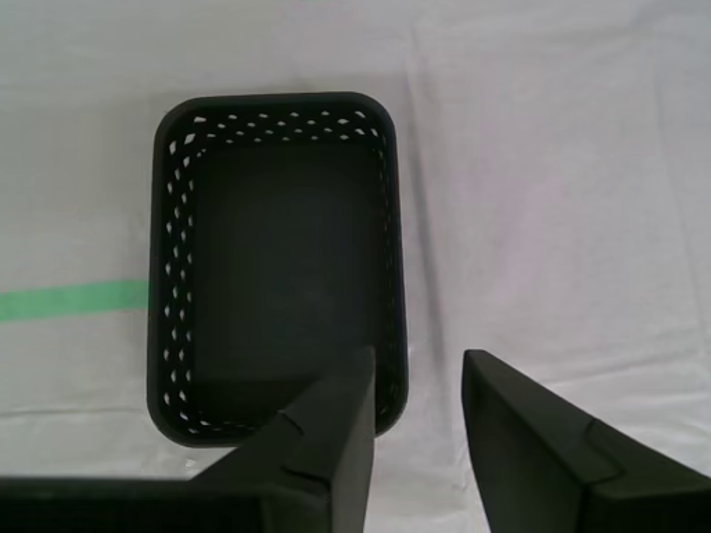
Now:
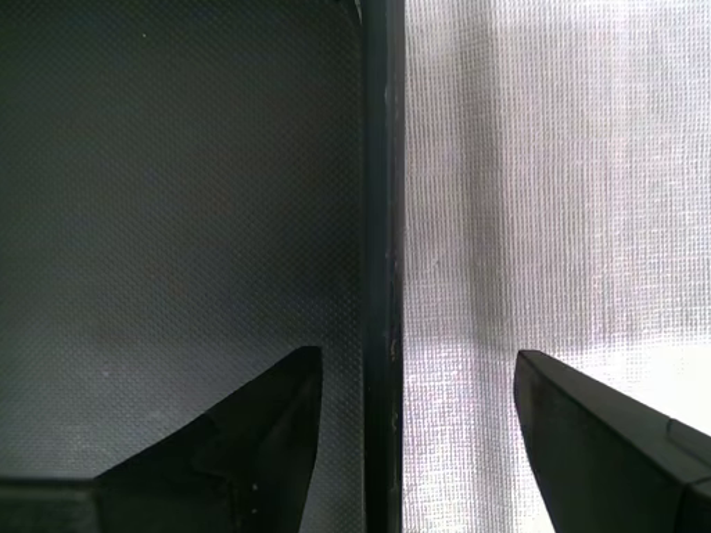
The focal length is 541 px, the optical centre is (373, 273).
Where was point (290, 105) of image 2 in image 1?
[355, 187]
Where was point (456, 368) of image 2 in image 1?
[417, 275]
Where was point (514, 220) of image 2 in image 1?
[433, 222]
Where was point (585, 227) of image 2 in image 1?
[457, 224]
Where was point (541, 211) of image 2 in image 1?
[442, 219]
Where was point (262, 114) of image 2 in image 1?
[346, 190]
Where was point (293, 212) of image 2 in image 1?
[357, 222]
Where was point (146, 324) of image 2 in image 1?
[303, 263]
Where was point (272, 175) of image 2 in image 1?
[350, 210]
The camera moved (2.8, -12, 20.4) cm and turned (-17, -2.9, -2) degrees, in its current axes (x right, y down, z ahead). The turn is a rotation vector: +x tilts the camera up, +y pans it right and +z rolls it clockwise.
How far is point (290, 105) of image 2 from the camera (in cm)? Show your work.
Match in image 1: (355, 187)
Lens distortion: small
Without the rotation = (355, 187) rotated by (17, 2.9, 2) degrees = (388, 9)
Disparity in x = 388 − 290 = 98 px
Pixels from centre = 388 − 373 = 15 px
Depth = (focal length × move right − pixels from centre × move ahead) / disparity = (541 × 2.8 − 15 × 20.4) / 98 = (1514.8 − 306) / 98 = 1208.8 / 98 = 12.3 cm
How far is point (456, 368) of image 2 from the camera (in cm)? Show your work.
Match in image 1: (417, 275)
Lens distortion: small
Without the rotation = (417, 275) rotated by (17, 2.9, 2) degrees = (450, 111)
Disparity in y = 111 − 368 = -257 px
Pixels from centre = 111 − 273 = -162 px
Depth = (focal length × move down − pixels from centre × move ahead) / disparity = (541 × (-12) − (-162) × 20.4) / (-257) = (-6492 − (-3304.8)) / (-257) = -3187.2 / (-257) = 12.4 cm
